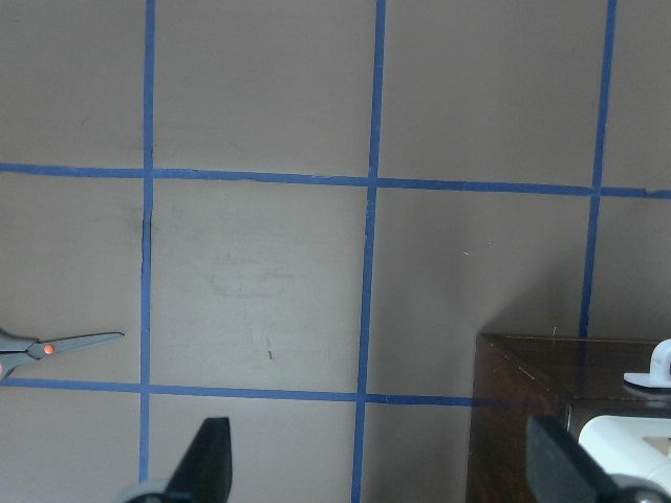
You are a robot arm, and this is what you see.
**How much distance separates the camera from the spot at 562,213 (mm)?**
I'd say 526 millimeters.

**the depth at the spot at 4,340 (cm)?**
Depth: 53.2 centimeters.

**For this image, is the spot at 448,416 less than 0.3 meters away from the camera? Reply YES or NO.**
NO

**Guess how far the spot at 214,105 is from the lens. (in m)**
It's about 0.519 meters away.

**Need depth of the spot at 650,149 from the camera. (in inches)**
The camera is 20.5 inches from the spot at 650,149.

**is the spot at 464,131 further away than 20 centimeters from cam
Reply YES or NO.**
YES

